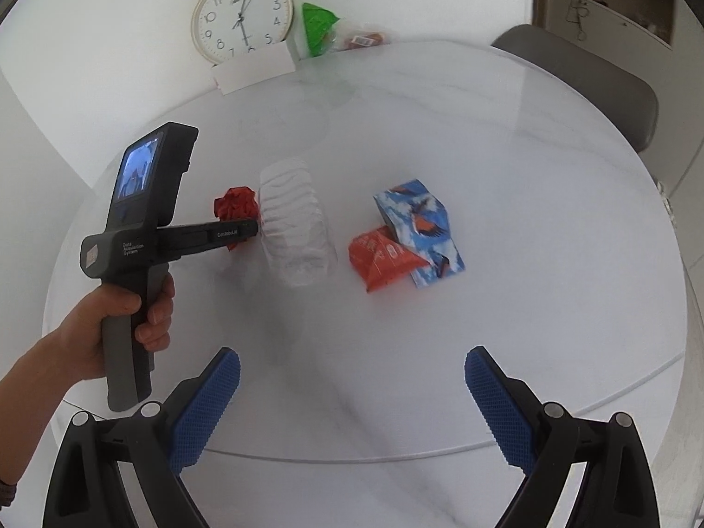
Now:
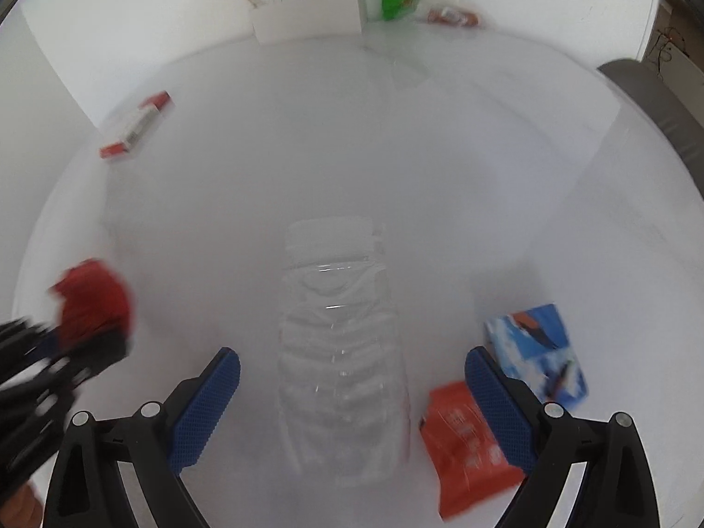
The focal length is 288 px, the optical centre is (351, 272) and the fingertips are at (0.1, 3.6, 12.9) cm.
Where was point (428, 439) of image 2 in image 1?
[354, 261]
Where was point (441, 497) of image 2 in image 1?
[368, 290]
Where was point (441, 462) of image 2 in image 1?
[364, 272]
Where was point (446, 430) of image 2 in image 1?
[362, 250]
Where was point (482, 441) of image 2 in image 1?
[381, 245]
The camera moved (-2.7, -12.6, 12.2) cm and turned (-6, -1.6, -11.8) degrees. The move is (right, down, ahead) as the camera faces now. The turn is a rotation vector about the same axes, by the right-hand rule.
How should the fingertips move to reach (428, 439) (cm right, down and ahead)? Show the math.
In image 1: (354, 261)
Lens distortion: too large to triangulate
Depth: about 13.3 cm
Right of the camera: about 4.2 cm
Down from the camera: about 9.1 cm
From the fingertips = (right, down, depth) - fingertips = (4.2, 9.1, 13.3) - (0.1, 3.6, 12.9) = (4.1, 5.5, 0.4) cm
Would closing now pinch that exact spot? no
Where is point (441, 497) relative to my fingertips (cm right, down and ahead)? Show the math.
In image 1: (368, 290)
Lens distortion: too large to triangulate
Depth: about 11.2 cm
Right of the camera: about 4.8 cm
Down from the camera: about 12.0 cm
From the fingertips = (right, down, depth) - fingertips = (4.8, 12.0, 11.2) - (0.1, 3.6, 12.9) = (4.7, 8.4, -1.7) cm
Would closing now pinch that exact spot? no
